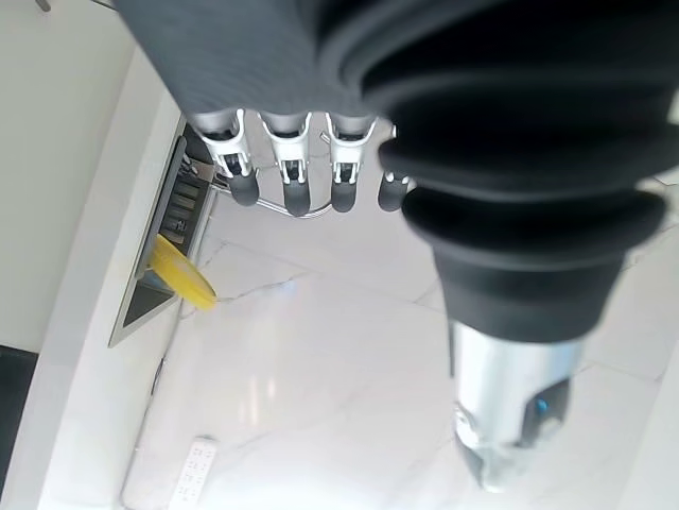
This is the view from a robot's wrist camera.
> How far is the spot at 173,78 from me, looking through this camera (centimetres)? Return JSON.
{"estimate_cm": 7.2}
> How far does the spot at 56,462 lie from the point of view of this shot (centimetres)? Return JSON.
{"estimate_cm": 40.1}
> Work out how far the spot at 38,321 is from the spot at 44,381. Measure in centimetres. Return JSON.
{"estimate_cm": 7.1}
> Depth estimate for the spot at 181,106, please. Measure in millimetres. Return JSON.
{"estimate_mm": 85}
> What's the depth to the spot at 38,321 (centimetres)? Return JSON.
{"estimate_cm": 38.8}
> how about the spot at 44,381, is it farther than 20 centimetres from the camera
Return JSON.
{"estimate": true}
